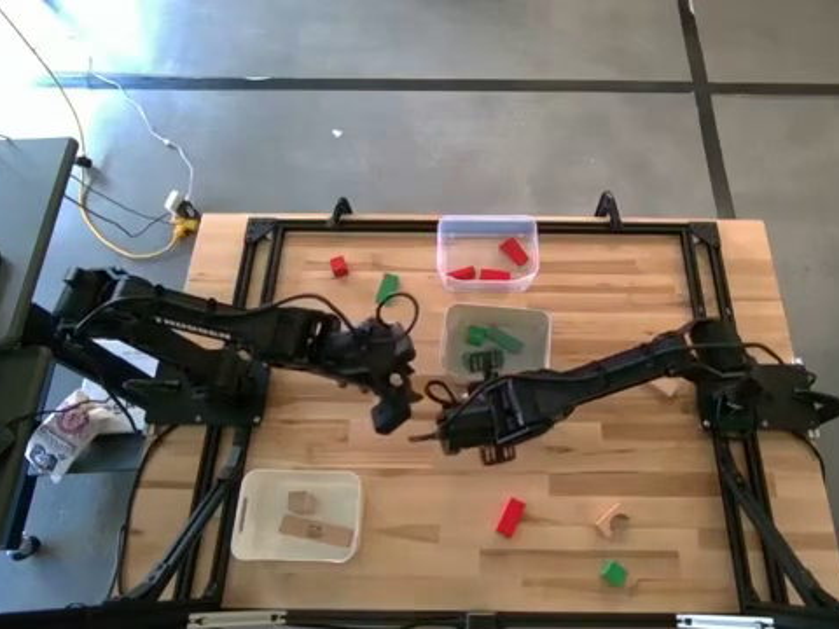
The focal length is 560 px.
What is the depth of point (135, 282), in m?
0.664
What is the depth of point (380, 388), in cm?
82.2
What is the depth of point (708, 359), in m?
0.697
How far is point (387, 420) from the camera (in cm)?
78.5
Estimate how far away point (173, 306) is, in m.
0.673
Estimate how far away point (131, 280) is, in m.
0.664
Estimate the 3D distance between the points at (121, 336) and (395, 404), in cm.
37.1
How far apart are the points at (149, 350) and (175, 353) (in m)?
0.038
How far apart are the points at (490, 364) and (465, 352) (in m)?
0.042
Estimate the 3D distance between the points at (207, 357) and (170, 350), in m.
0.074
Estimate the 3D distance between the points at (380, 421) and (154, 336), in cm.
34.1
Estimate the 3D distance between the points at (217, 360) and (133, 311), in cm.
25.7
